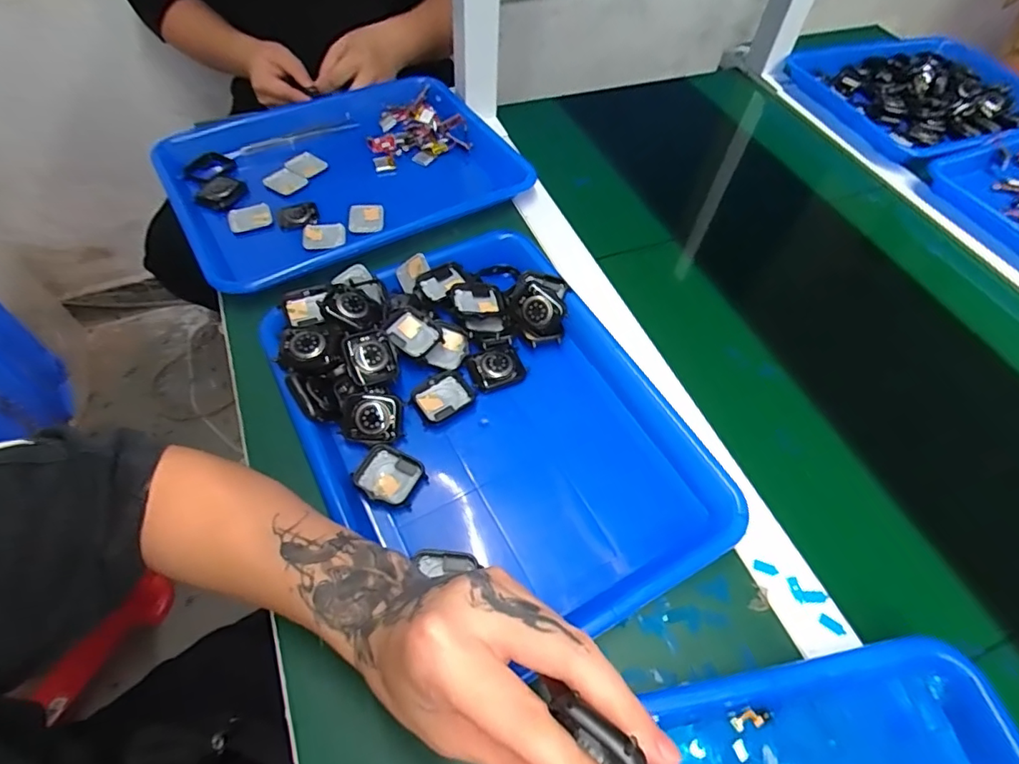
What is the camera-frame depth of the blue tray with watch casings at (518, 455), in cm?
39.8
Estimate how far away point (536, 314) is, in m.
0.445
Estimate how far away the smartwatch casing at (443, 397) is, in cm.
42.2
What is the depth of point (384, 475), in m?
0.372
